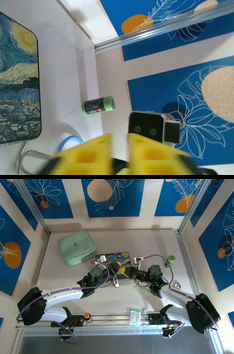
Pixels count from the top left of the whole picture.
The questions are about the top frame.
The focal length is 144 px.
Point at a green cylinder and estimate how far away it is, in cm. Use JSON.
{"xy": [98, 105], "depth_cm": 48.8}
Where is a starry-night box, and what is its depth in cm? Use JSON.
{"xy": [16, 83], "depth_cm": 19.4}
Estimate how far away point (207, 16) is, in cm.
68.6
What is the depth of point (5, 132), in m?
0.167
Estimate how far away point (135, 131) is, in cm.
17.2
